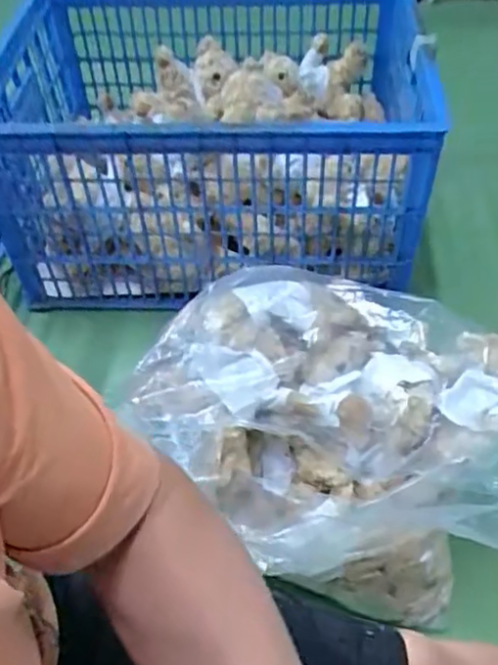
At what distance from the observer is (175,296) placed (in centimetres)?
133.4

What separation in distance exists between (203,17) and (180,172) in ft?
1.299

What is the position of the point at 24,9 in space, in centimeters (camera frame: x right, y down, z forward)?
(-46.7, -67.4, 139.2)

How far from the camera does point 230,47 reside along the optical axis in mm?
1456

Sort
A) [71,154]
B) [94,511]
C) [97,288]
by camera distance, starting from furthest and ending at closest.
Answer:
[97,288] > [71,154] > [94,511]

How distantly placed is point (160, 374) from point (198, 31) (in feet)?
2.806

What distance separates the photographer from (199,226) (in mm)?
1251

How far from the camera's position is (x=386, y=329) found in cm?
97.3

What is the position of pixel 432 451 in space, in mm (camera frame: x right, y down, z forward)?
(245, 158, 852)

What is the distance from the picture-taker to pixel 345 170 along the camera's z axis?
1152 millimetres

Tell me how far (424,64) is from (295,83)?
0.264 m

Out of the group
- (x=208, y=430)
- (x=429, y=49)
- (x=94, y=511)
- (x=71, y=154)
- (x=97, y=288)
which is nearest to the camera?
(x=94, y=511)

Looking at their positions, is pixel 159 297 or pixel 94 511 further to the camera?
pixel 159 297

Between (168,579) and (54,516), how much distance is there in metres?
0.074

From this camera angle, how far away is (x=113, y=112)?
61.00 inches

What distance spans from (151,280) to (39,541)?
1.000 metres

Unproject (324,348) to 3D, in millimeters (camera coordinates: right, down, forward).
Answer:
(110, 24, 939)

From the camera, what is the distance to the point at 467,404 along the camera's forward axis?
0.868m

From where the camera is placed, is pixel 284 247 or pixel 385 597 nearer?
pixel 385 597

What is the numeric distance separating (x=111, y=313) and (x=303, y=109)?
57.9cm

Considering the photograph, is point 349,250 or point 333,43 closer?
point 349,250

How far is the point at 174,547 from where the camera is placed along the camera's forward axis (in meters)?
0.366

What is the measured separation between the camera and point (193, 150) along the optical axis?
3.623ft
